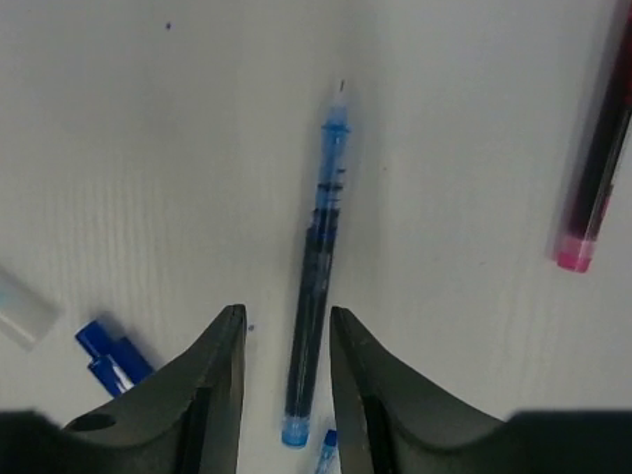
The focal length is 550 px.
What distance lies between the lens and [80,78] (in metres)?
0.163

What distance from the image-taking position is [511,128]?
17.1 cm

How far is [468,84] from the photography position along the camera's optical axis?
0.167m

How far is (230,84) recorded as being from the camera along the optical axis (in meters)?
0.165

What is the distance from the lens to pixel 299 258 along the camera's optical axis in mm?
179

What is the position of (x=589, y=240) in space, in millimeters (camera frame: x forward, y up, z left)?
(172, -1, -85)

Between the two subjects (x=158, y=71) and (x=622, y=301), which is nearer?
(x=158, y=71)

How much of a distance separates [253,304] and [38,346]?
0.251 feet

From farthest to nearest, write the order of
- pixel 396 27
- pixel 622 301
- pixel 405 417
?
1. pixel 622 301
2. pixel 396 27
3. pixel 405 417

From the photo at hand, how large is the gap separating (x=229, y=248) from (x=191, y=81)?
53 mm

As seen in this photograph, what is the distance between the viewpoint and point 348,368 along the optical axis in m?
0.099

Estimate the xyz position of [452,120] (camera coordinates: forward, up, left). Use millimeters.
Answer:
(170, 36, -42)

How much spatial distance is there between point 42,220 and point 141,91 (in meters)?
0.054

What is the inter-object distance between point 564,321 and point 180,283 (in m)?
0.129

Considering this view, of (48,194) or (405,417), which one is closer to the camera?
(405,417)

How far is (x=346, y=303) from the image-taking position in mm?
183

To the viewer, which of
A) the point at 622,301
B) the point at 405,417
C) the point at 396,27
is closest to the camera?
the point at 405,417

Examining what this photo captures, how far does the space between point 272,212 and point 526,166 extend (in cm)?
8.1

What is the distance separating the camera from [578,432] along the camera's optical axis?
0.112 ft

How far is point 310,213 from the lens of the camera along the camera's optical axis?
0.175 meters

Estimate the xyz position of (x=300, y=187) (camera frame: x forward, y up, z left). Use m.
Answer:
(0.173, 0.016, 0.005)

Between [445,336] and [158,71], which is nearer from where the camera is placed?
[158,71]

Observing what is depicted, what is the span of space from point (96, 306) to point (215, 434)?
0.365 feet
